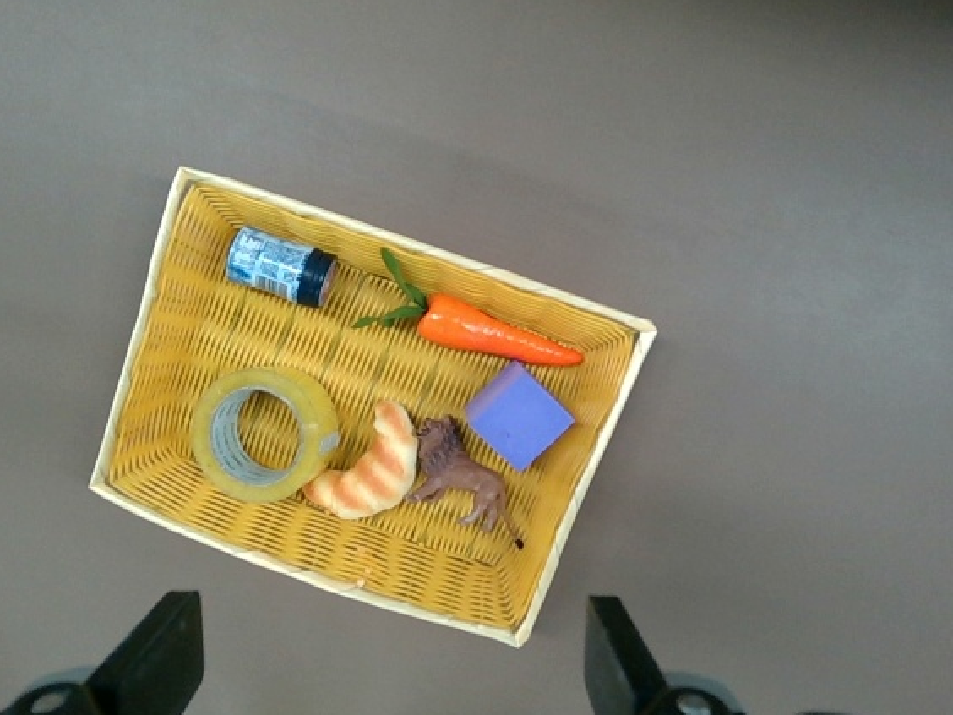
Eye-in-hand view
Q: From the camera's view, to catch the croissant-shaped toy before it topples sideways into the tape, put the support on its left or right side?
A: Left.
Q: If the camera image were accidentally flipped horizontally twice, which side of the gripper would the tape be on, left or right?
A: Left.
